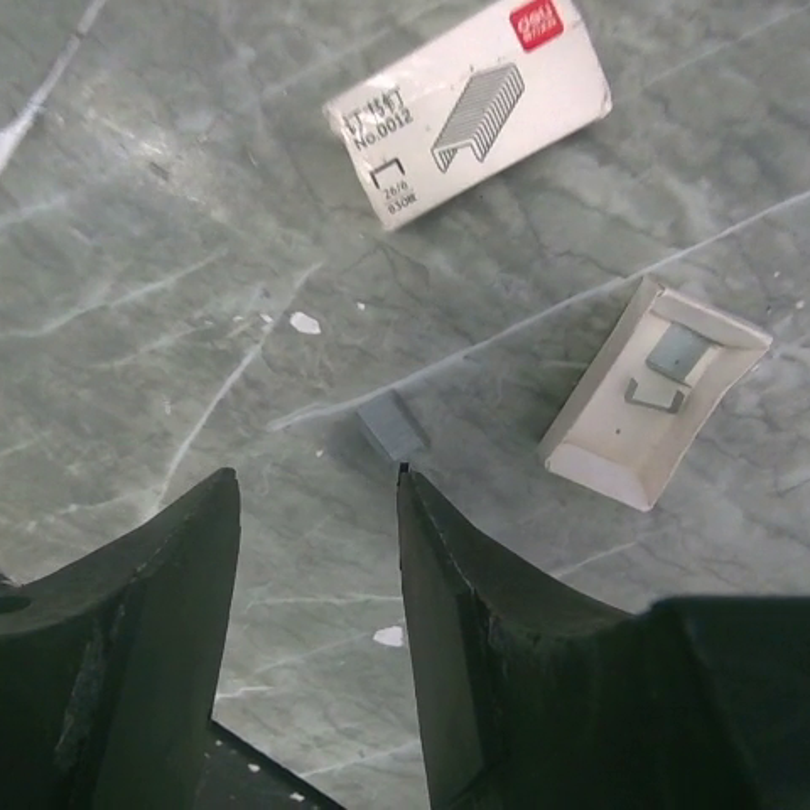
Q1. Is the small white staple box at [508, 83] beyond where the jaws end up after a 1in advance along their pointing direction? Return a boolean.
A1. True

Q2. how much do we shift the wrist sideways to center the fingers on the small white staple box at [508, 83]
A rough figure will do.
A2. Right: 0.04m

